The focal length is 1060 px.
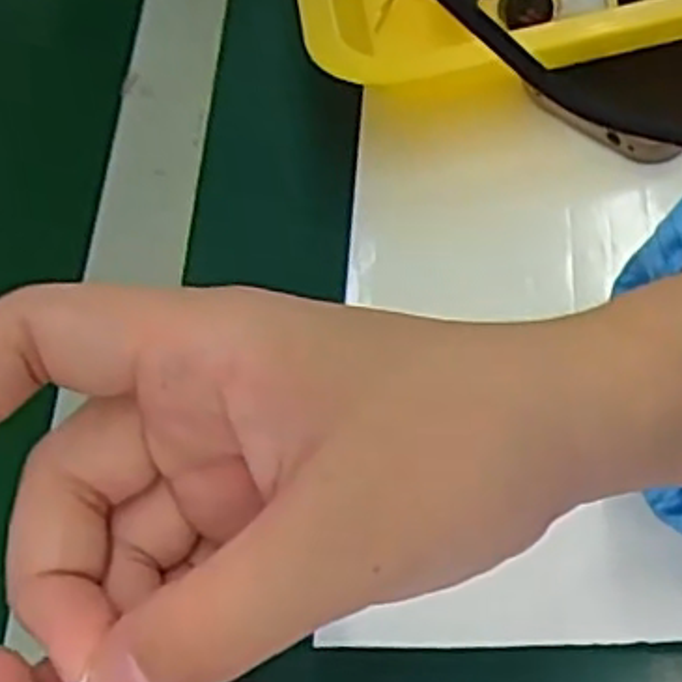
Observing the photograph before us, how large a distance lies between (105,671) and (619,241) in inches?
10.02

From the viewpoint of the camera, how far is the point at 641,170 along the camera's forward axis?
0.407 meters

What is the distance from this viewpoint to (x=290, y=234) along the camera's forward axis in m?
0.505

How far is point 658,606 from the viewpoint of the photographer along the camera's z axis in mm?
309

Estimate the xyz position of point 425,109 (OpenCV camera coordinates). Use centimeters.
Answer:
(3.3, -8.8, 40.7)

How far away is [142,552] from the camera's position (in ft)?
0.844

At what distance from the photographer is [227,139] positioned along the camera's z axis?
19.89 inches

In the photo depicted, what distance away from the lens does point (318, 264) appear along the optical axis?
20.14 inches

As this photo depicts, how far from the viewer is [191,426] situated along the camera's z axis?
0.233m

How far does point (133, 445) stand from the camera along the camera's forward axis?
0.246m

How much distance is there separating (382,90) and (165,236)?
0.419 feet

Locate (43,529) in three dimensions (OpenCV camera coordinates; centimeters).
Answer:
(-6.2, 4.0, 23.8)

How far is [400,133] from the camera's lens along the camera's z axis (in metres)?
0.409

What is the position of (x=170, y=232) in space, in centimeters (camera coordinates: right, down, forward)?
(-7.1, -4.6, 47.9)
